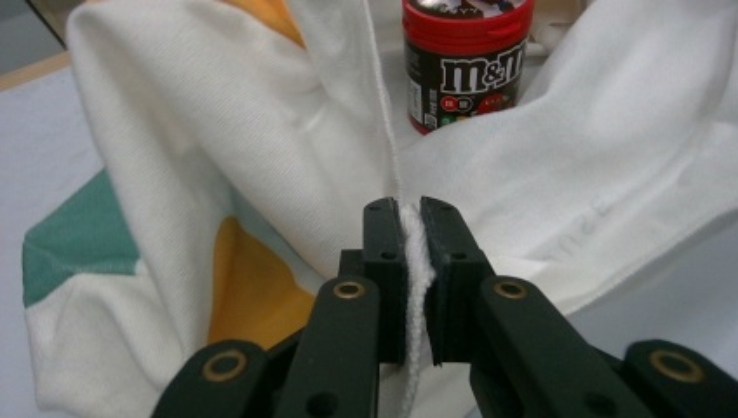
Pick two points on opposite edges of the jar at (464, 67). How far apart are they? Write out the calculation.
True size ≈ 5.9 cm
Endpoints: (406, 67), (523, 67)
Apparent size = 523 - 406 = 117 px
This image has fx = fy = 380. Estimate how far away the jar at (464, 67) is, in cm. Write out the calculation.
Distance from the camera = focal length · true size / apparent size = 380 · 5.9 / 117 = 19.2 cm
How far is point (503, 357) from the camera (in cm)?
6.2
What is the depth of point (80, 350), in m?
0.157
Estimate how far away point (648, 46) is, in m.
0.166
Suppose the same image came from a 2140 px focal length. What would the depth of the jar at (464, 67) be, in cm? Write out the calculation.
Distance from the camera = focal length · true size / apparent size = 2140 · 5.9 / 117 = 107.9 cm
